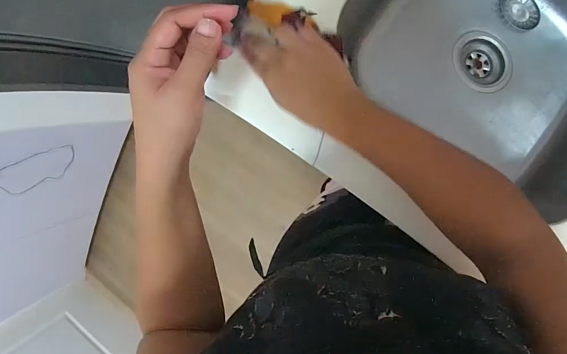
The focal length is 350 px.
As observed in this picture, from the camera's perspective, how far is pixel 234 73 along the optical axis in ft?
1.31

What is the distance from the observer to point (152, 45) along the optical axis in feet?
0.68

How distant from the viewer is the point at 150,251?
10.67 inches

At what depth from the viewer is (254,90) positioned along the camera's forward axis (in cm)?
39.6

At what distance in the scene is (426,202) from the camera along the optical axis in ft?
0.97

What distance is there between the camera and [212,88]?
413 millimetres

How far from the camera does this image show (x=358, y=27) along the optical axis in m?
0.51

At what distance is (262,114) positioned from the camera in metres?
0.40

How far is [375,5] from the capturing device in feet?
1.65
